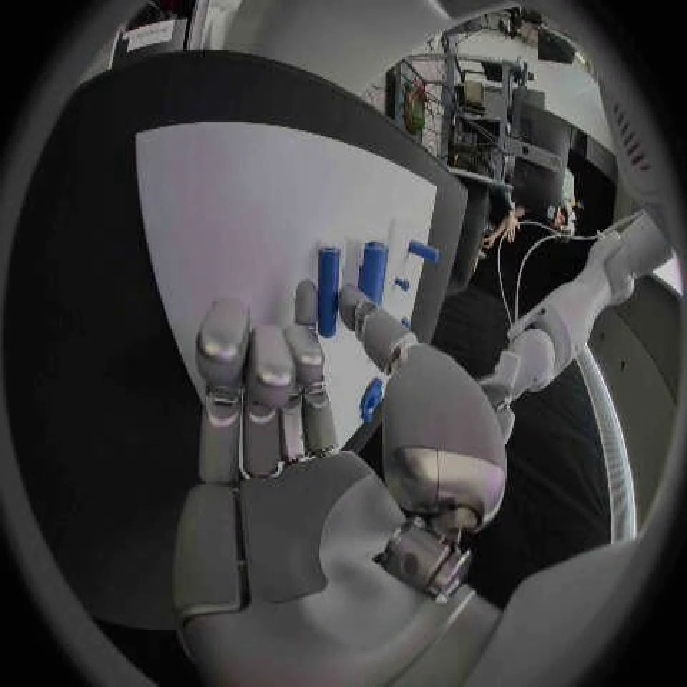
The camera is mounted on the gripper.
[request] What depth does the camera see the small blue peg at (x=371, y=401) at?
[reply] 34.9 cm.
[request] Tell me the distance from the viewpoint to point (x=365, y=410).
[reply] 34.7 cm.
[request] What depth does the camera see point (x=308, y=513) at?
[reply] 5.8 cm.
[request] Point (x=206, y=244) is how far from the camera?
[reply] 8.3 cm.
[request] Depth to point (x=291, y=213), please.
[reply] 11.4 cm.
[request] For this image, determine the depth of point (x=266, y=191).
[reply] 9.6 cm.
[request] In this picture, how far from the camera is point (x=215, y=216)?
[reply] 8.1 cm.
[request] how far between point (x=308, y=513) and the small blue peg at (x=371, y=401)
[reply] 30.3 cm.
